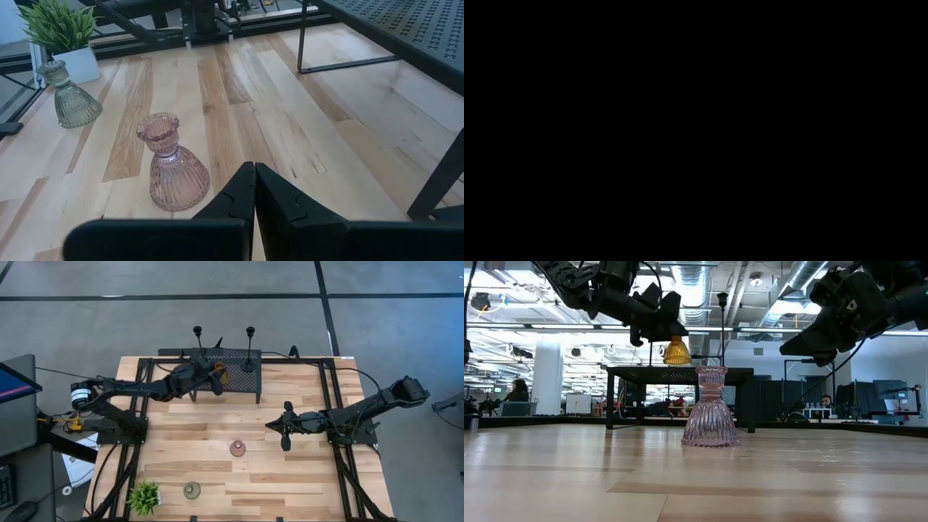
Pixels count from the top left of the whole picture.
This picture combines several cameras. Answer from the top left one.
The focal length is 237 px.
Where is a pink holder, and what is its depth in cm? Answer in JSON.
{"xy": [172, 163], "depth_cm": 23.3}
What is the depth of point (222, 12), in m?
0.62
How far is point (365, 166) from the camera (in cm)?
26.4
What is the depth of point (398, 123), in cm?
31.0
